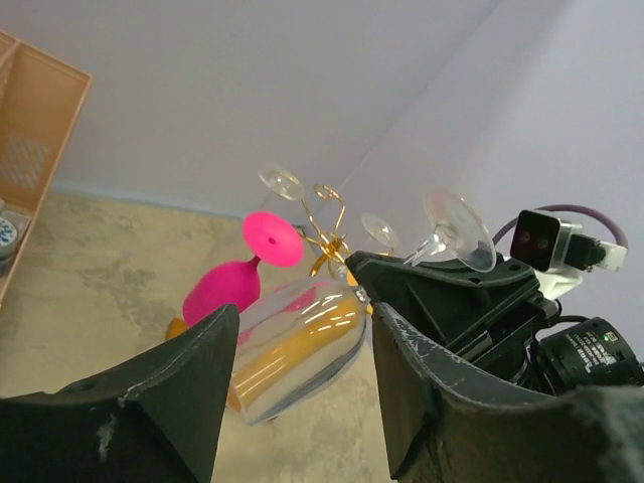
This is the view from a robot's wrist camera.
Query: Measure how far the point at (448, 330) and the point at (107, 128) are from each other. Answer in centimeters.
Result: 69.9cm
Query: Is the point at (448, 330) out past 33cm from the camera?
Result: no
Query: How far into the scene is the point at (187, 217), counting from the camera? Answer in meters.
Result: 0.884m
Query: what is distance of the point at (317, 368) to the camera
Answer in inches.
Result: 9.0in
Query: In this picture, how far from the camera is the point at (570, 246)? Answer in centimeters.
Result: 27.3cm
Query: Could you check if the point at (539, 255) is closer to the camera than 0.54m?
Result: yes
